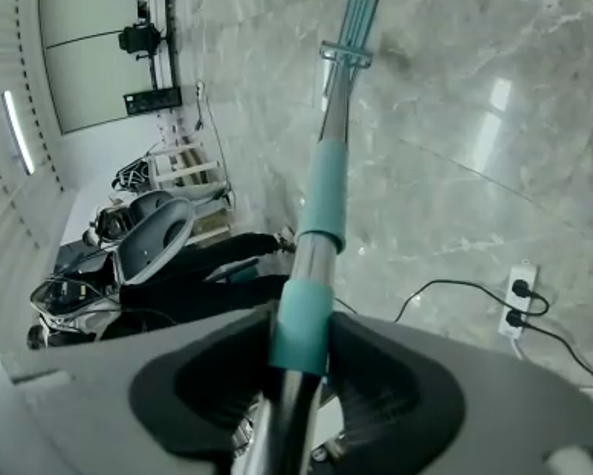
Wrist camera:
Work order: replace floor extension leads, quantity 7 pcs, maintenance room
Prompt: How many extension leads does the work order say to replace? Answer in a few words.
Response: 7 pcs

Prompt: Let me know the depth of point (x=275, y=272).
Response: ~2.102 m.

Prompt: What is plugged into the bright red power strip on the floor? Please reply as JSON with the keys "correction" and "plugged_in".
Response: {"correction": "The power strip is white, not red.", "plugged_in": "two black plugs"}

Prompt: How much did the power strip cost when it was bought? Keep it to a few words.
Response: Can't tell from the photo

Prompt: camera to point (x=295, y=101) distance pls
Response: ~0.929 m.

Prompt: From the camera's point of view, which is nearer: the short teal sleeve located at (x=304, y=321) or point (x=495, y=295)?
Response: The short teal sleeve located at (x=304, y=321).

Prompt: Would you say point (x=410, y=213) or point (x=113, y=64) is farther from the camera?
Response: Point (x=113, y=64).

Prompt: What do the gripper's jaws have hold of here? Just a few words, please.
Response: A metal handle with teal sleeves

